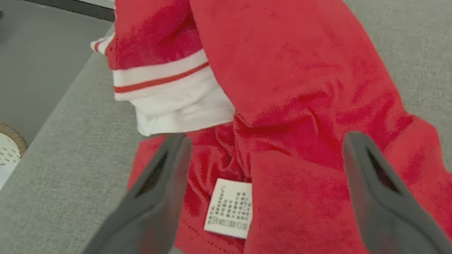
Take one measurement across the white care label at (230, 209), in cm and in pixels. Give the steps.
True size ≈ 2.2 cm
Edge pixels: (225, 234), (236, 181)
Size in the image = √((236 - 225)² + (234 - 181)²) = 54 px
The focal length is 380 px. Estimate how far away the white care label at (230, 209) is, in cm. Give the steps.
Distance from the camera = focal length × true size / size in the image = 380 × 2.2 / 54 = 15.5 cm
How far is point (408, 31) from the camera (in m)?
0.249
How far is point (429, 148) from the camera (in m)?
0.167
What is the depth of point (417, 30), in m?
0.250
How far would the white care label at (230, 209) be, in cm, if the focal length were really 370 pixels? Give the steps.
Distance from the camera = focal length × true size / size in the image = 370 × 2.2 / 54 = 15.1 cm
